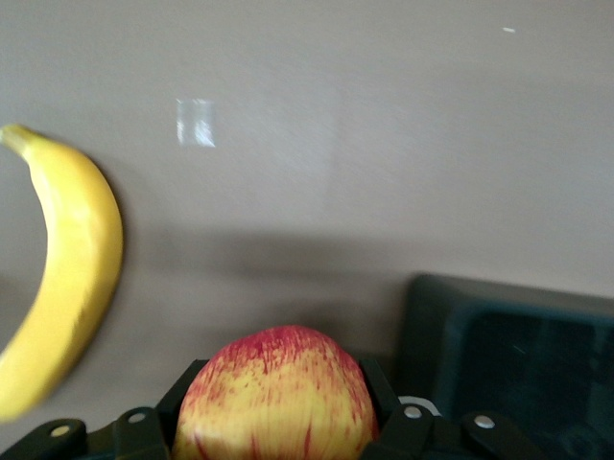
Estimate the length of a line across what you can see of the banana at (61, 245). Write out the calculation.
Real size ≈ 15.2 cm
Edge pixels: (61, 144), (61, 380)
Apparent size = 380 − 144 = 236 px
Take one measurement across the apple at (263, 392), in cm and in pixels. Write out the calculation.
Real size ≈ 5.9 cm
Edge pixels: (187, 392), (367, 392)
Apparent size = 367 − 187 = 180 px
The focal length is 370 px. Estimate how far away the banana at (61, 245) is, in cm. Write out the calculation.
Distance = focal length × real size / apparent size = 370 × 15.2 / 236 = 23.8 cm
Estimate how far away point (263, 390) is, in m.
0.11
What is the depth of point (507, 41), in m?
0.24
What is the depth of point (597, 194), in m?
0.26
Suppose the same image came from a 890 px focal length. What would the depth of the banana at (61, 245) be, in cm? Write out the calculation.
Distance = focal length × real size / apparent size = 890 × 15.2 / 236 = 57.3 cm
